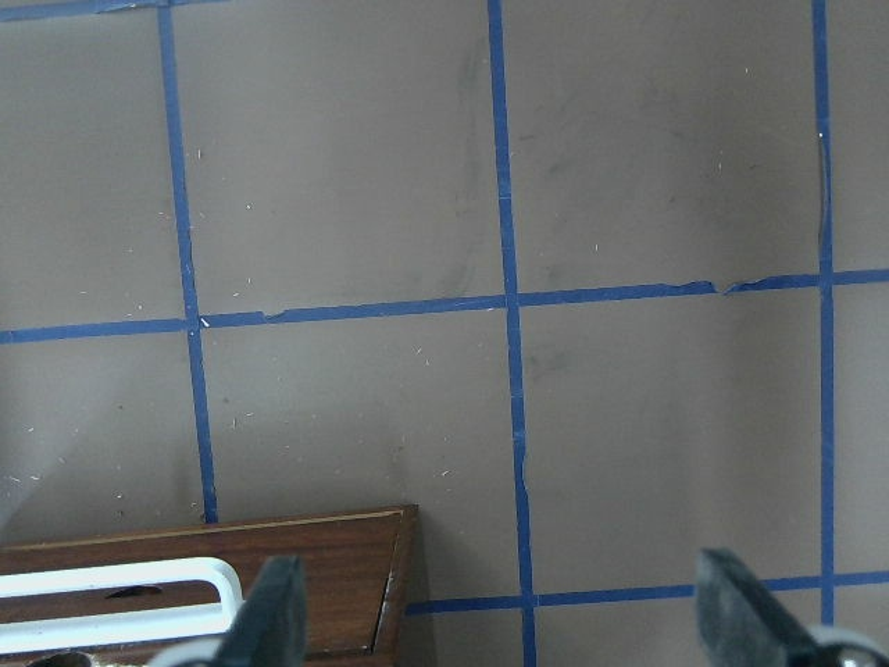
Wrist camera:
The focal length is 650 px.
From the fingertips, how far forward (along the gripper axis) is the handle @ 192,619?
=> ~8 inches
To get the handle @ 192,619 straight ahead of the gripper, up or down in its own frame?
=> down
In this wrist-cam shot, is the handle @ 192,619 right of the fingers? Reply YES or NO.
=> NO
